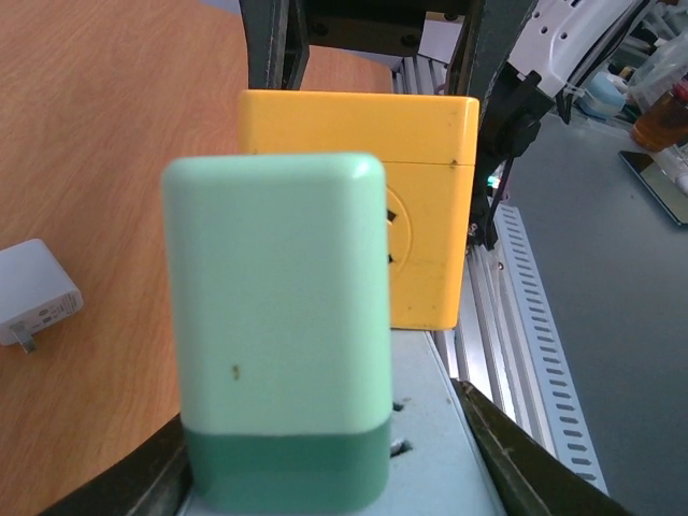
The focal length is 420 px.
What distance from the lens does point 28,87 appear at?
0.398 m

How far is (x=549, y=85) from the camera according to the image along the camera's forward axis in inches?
14.98

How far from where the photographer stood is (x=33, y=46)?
433 mm

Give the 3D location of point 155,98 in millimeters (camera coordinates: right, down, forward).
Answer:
(-197, -166, 445)

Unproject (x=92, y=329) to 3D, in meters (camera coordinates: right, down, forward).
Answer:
(-0.170, 0.051, 0.286)

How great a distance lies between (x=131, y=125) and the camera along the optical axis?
1.349ft

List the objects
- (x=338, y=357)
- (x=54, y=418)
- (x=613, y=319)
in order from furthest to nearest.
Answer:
(x=613, y=319)
(x=54, y=418)
(x=338, y=357)

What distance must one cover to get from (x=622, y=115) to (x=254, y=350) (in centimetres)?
101.2

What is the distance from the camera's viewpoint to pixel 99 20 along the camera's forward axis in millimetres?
495

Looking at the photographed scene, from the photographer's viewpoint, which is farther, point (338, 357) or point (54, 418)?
point (54, 418)

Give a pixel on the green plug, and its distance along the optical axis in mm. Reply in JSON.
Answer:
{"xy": [278, 312], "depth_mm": 60}

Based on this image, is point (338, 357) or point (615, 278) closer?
point (338, 357)

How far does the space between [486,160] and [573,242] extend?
18.1cm

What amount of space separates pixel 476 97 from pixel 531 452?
106 millimetres

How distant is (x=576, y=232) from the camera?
1.759 feet

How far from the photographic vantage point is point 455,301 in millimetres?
108

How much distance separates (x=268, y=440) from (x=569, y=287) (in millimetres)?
483

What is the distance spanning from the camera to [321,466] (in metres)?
0.063
